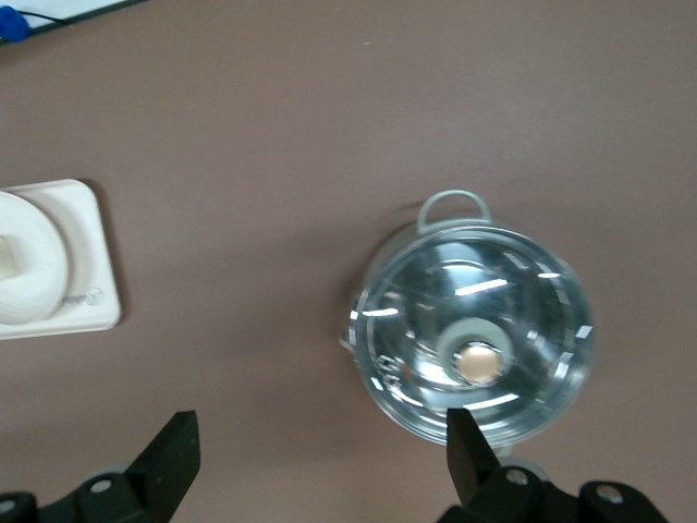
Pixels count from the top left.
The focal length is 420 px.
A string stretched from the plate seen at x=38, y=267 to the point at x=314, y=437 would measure 48 centimeters.
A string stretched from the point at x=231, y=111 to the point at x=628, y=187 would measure 51 centimeters.
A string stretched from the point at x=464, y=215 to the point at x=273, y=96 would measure 29 centimeters.
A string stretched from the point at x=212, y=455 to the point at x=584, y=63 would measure 74 centimeters.
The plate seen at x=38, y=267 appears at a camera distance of 62 centimeters.
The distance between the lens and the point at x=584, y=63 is 49 centimeters.
